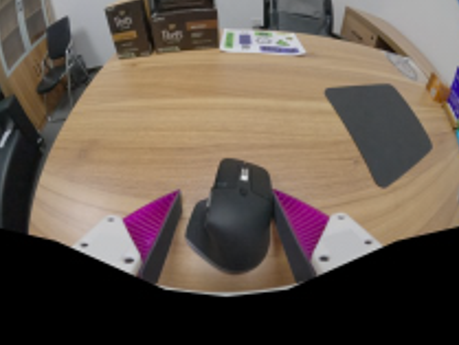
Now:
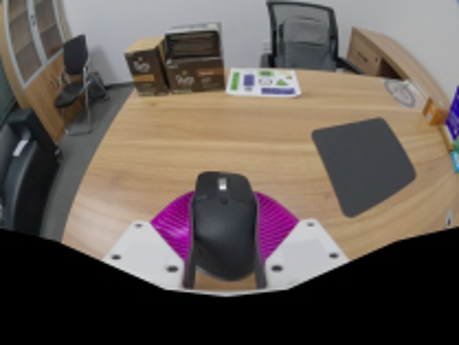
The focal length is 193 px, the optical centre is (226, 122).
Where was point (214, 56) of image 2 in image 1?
[207, 7]
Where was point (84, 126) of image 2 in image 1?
[66, 111]
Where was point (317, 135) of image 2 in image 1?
[331, 93]
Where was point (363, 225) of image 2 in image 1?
[396, 196]
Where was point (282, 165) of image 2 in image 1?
[297, 125]
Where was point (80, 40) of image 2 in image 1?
[63, 22]
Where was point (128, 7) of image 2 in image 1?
out of view
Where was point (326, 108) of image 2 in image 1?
[334, 69]
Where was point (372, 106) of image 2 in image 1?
[379, 73]
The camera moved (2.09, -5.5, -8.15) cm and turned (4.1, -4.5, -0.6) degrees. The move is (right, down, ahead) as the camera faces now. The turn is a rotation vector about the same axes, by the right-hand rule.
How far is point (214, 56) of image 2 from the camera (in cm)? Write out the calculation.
In image 1: (207, 7)
Lens distortion: too large to triangulate
Estimated depth ≈ 44.9 cm
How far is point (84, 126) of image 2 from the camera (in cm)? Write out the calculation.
In image 1: (66, 111)
Lens distortion: too large to triangulate
Estimated depth ≈ 156.9 cm
